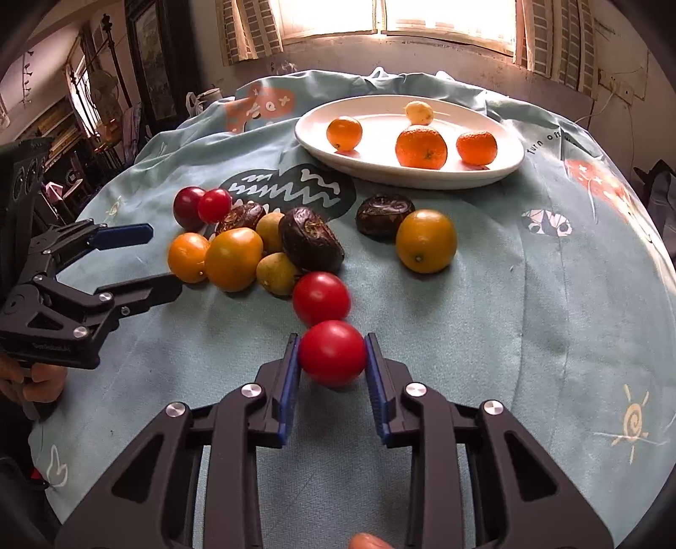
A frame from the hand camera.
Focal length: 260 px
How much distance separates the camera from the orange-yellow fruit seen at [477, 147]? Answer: 197 millimeters
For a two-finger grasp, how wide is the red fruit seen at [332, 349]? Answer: 29 millimeters
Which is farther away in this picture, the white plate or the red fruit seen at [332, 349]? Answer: the white plate
